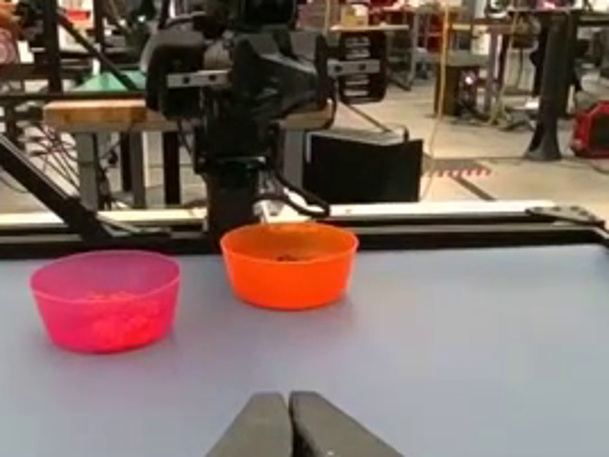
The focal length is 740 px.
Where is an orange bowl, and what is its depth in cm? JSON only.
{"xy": [285, 267], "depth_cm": 58.6}
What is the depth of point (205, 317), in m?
0.594
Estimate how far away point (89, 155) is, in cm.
199.4
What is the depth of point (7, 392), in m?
0.482
